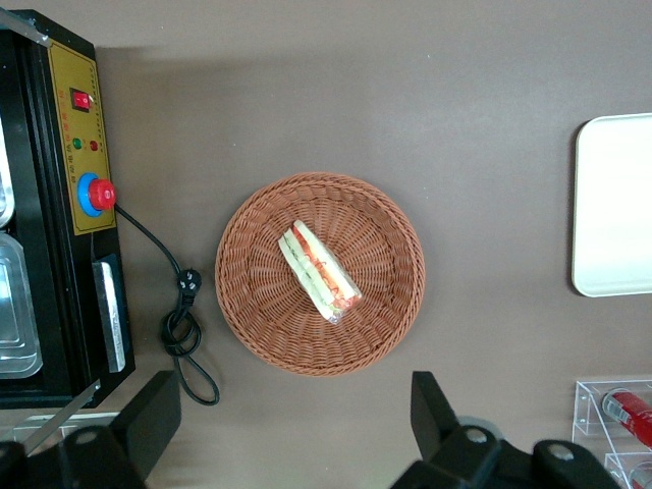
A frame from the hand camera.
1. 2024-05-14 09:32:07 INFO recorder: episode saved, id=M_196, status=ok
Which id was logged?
M_196
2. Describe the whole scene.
A grey surface is seen from above, with a wrapped sandwich in a woven basket near the middle. On the left is a black machine with a yellow control panel, a red button and a coiled black cable. A white tray and a clear container holding a red can are on the right, and black gripper parts show along the bottom edge.
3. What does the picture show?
A wrapped sandwich sits in a round wicker basket on a grey surface, with a black machine to the left and a white tray to the right.
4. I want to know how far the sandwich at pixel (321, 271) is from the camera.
50.3 centimeters.
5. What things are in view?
A wrapped sandwich, a round wicker basket, a black machine with a cable, a white tray, a clear container with a red can, and black gripper parts.
